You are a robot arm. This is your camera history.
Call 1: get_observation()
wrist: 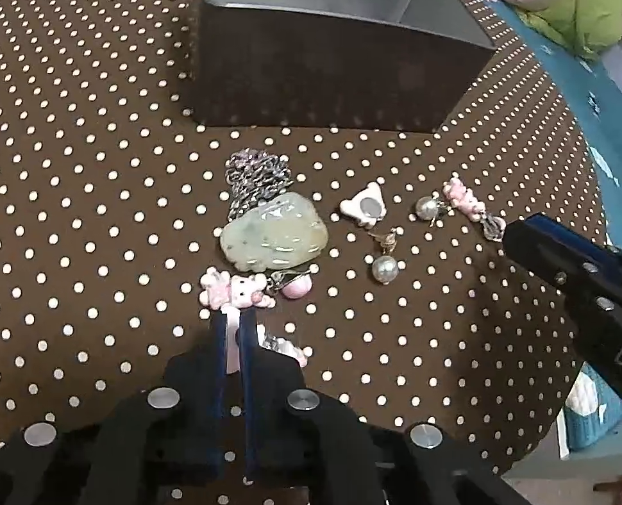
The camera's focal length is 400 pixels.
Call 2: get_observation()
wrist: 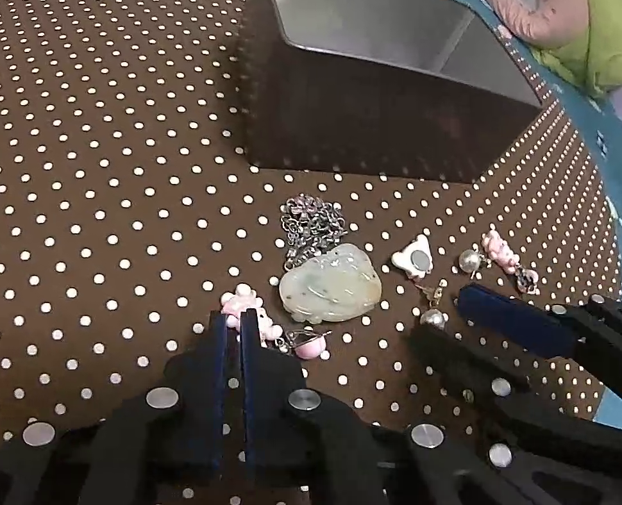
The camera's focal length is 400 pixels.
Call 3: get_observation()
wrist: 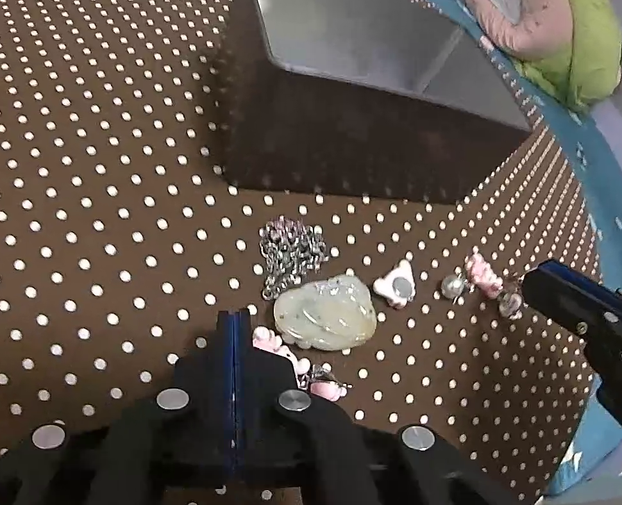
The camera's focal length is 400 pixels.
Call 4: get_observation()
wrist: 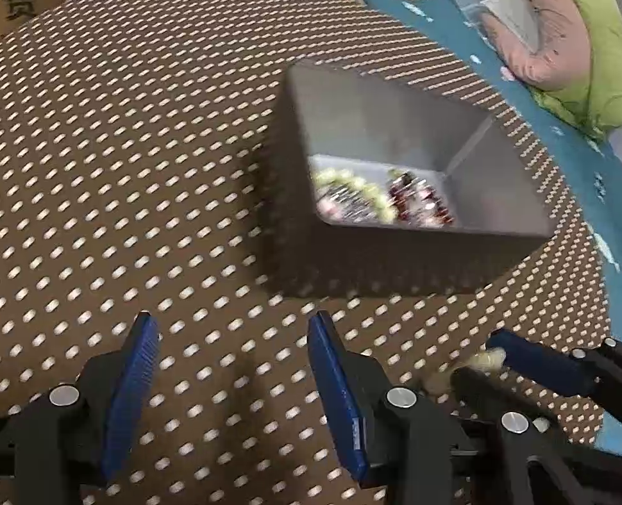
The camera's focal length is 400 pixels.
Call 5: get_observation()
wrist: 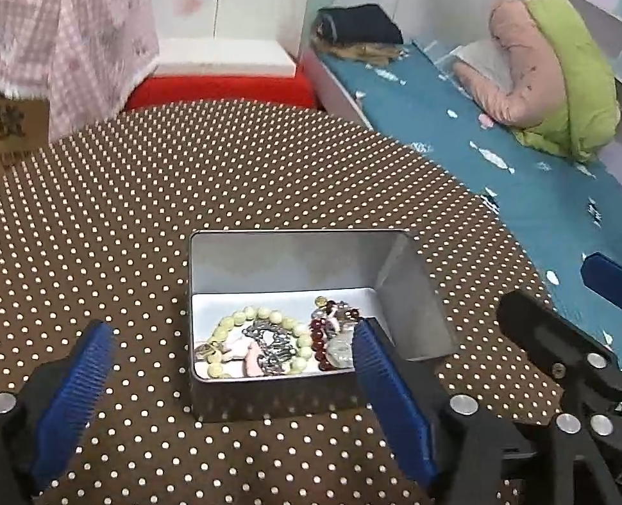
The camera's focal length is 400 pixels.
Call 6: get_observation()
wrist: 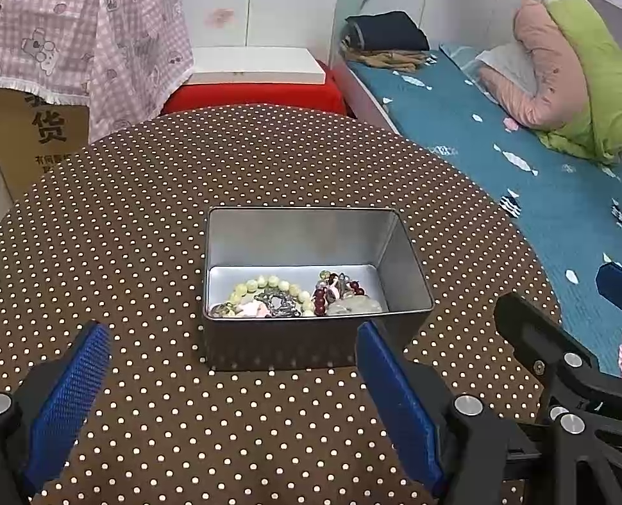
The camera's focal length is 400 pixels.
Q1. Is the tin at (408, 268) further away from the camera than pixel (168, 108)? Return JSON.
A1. {"value": false}

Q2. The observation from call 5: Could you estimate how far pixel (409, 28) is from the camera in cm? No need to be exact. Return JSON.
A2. {"value_cm": 164}

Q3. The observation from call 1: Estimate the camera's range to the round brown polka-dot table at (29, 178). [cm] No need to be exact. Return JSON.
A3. {"value_cm": 14}

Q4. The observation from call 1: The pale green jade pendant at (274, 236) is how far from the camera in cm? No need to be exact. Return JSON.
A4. {"value_cm": 16}

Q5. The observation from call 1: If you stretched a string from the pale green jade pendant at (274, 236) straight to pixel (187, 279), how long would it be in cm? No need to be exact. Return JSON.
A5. {"value_cm": 4}

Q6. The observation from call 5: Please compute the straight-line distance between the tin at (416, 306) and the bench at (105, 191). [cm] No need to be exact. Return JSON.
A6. {"value_cm": 28}

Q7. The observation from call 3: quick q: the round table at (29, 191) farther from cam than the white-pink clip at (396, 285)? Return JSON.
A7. {"value": false}

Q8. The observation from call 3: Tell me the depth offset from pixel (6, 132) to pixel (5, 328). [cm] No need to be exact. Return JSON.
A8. {"value_cm": -3}

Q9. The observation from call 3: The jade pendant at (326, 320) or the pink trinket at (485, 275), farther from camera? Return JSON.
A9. {"value": "pink trinket"}

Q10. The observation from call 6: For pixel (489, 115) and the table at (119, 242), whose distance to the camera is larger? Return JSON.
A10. {"value": "pixel (489, 115)"}

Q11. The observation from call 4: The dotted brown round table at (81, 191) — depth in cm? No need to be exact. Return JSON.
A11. {"value_cm": 18}

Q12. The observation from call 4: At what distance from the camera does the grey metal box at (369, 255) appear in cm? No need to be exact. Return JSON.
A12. {"value_cm": 16}

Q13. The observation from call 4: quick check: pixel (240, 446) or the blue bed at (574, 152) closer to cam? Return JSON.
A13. {"value": "pixel (240, 446)"}

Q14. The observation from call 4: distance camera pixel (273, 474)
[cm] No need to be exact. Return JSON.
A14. {"value_cm": 15}

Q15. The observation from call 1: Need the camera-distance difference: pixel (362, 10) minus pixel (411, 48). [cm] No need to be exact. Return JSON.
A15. {"value_cm": 7}

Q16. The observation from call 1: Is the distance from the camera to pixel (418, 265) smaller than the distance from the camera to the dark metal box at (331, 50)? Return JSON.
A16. {"value": false}

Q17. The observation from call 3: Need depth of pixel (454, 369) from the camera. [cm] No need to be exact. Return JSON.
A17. {"value_cm": 18}

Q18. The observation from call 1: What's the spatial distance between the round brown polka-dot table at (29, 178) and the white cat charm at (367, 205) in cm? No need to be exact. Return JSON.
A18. {"value_cm": 15}

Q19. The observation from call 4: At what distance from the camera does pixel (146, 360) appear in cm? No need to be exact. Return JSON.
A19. {"value_cm": 10}

